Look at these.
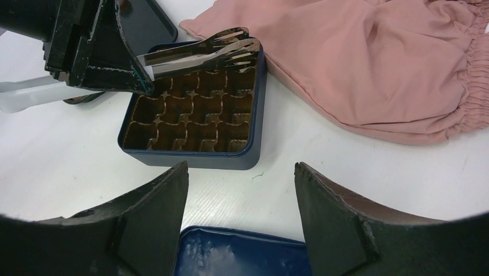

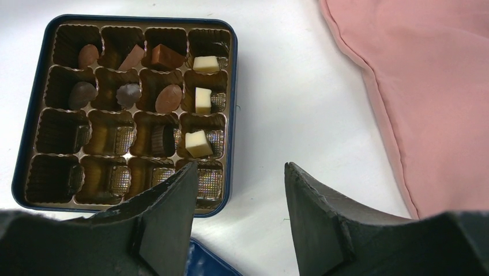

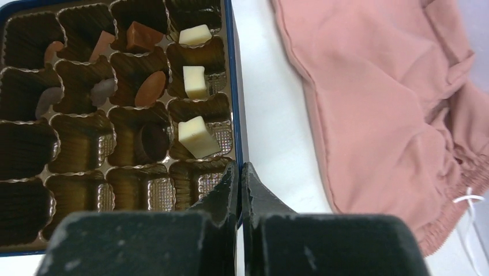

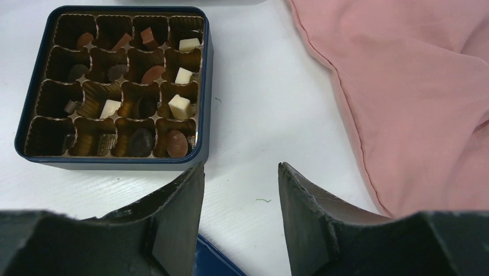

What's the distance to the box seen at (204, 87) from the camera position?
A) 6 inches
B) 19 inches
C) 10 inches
C)
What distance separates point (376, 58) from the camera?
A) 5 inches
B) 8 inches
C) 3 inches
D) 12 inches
D)
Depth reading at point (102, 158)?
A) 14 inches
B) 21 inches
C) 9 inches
C)
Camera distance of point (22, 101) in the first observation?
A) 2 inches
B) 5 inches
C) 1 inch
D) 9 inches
D)
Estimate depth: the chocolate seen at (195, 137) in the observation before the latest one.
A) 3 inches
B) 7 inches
B)
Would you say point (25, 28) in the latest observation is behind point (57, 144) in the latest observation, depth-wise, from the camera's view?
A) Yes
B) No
A)
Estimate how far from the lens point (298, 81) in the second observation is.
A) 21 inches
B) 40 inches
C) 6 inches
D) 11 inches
D)
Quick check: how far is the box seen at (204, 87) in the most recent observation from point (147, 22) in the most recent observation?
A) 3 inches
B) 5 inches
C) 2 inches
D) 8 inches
B)
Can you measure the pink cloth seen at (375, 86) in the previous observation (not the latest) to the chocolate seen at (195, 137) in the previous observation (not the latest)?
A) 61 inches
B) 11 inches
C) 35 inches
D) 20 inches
B)
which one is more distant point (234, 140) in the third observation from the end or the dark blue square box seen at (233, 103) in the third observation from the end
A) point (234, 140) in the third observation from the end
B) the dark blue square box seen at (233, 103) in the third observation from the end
A)
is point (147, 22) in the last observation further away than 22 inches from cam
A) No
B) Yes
A)
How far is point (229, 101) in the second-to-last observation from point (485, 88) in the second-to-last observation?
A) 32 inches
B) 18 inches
B)
